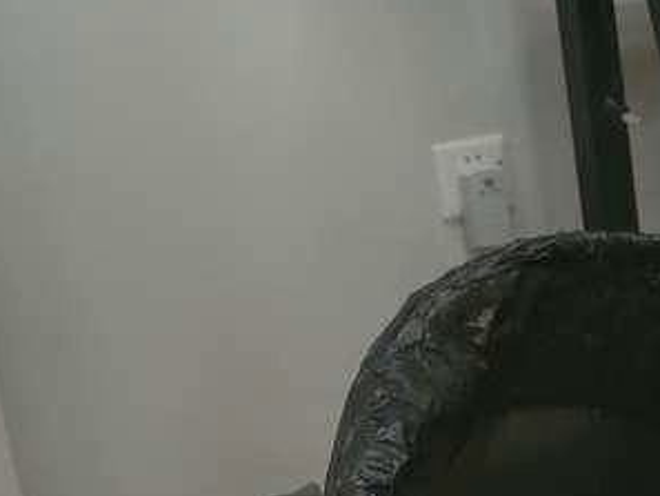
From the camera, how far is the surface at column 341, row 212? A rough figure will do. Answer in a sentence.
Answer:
The distance between the lens and the surface at column 341, row 212 is 0.95m.
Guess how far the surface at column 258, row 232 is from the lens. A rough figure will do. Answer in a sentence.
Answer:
Judging by eye, the surface at column 258, row 232 is 0.93m from the camera.
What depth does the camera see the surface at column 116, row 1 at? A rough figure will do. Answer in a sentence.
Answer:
The distance from the camera to the surface at column 116, row 1 is 0.88m.
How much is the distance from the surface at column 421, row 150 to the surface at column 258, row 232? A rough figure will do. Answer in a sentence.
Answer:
In the real scene, the surface at column 421, row 150 and the surface at column 258, row 232 are separated by 0.20m, point to point.
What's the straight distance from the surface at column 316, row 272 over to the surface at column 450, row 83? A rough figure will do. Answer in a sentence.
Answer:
The surface at column 316, row 272 and the surface at column 450, row 83 are 0.25m apart.
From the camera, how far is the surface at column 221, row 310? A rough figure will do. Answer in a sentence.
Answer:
The scene depth at the surface at column 221, row 310 is 0.93m.
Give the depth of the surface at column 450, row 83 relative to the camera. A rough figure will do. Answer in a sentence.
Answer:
The surface at column 450, row 83 lies at roughly 0.97m from the camera.
